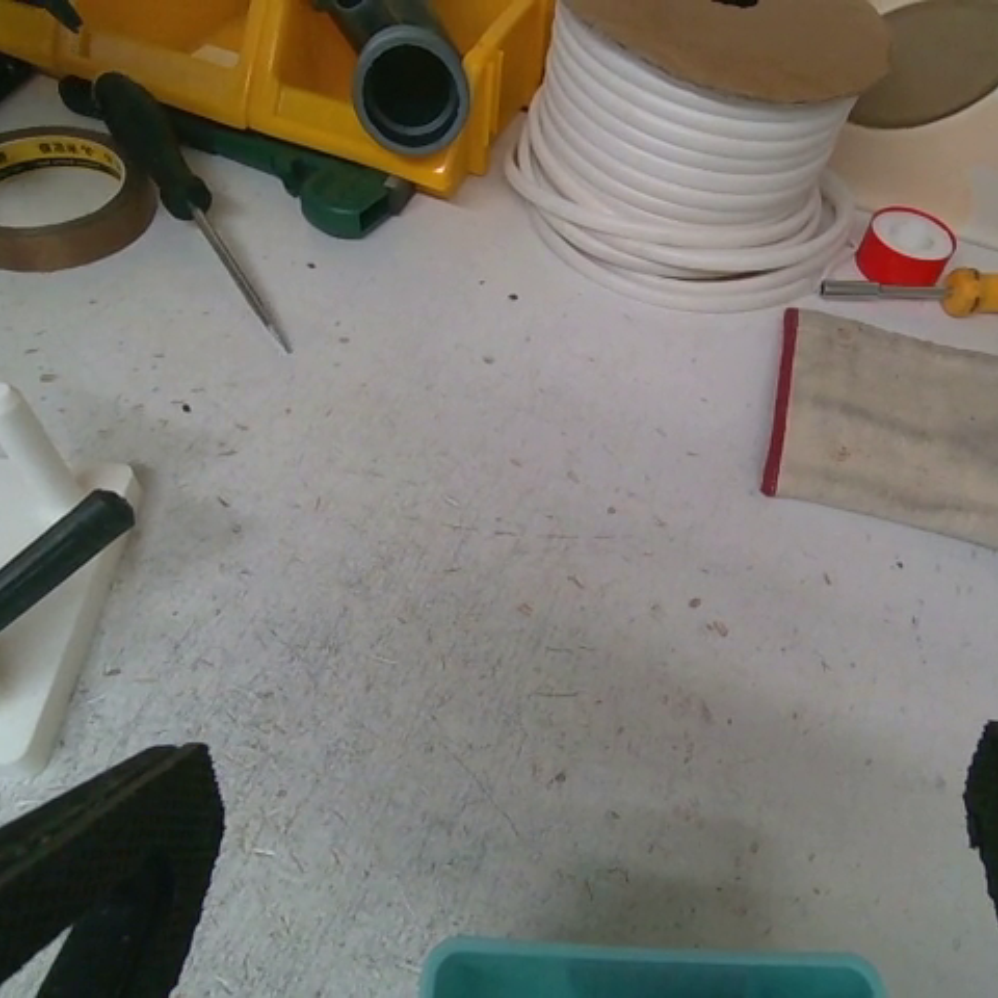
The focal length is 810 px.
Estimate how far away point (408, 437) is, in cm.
35.9
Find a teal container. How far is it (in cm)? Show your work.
Location: (464, 967)
Endpoints: (425, 967), (872, 967)
Size in the image = 872 − 425 = 447 px
Actual size ≈ 10.4 cm
Distance from the camera = focal length × actual size ÷ size in the image = 810 × 10.4 ÷ 447 = 18.8 cm
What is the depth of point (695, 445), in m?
0.377
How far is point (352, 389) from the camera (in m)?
0.372
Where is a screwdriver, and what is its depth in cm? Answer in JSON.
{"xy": [136, 119], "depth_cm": 42.4}
